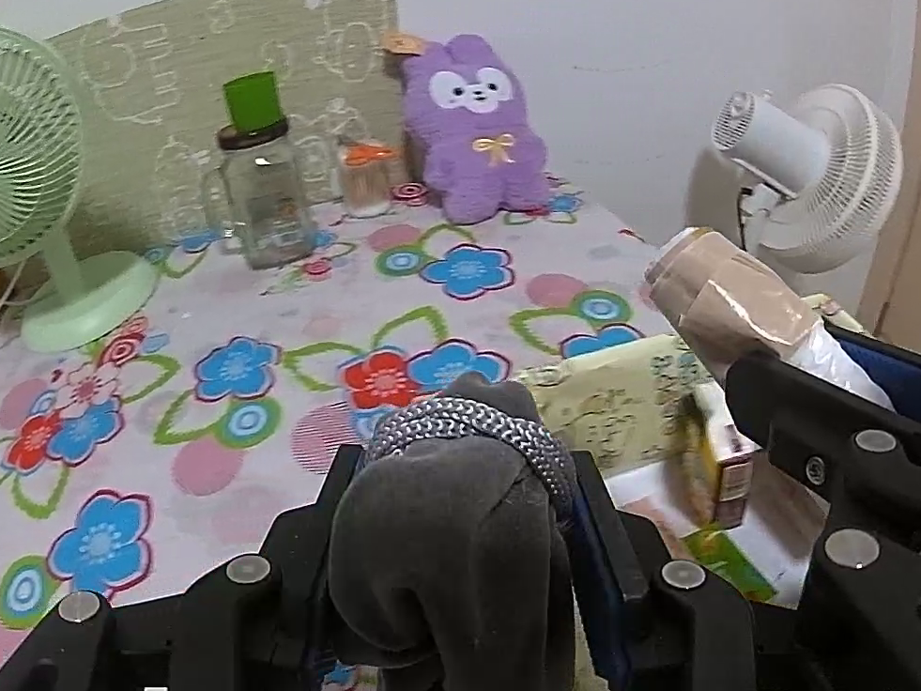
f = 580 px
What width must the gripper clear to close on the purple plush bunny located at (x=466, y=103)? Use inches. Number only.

4.6

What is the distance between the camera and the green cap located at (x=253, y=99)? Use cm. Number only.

47.7

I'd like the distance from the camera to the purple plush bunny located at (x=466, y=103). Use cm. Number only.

57.9

